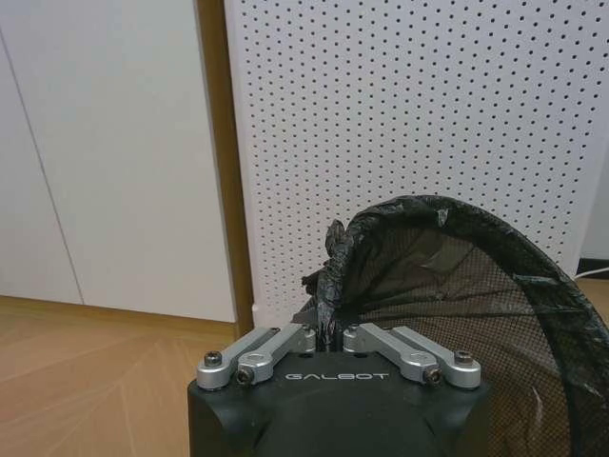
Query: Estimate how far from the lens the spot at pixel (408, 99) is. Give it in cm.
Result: Around 51.6 centimeters.
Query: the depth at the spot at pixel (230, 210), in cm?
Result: Depth: 70.0 centimeters.
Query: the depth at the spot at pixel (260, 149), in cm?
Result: Somewhere near 59.5 centimeters.
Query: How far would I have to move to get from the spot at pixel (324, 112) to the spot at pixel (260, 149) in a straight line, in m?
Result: Straight line: 0.118 meters.
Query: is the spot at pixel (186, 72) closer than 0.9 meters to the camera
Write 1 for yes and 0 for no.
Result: 1
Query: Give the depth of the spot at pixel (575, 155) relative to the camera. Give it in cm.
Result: The camera is 49.7 centimeters from the spot at pixel (575, 155).
